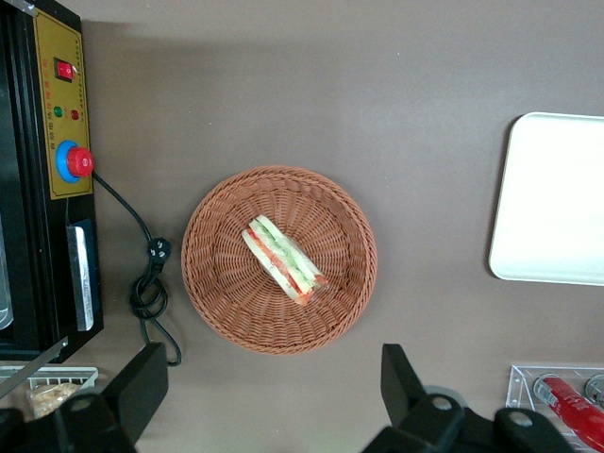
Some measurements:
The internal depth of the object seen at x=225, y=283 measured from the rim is 4.5cm.
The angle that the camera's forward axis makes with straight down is 11°.
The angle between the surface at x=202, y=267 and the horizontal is 60°.
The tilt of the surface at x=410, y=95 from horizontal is 0°.
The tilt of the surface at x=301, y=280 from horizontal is 42°.
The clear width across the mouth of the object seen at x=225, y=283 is 27.4cm.
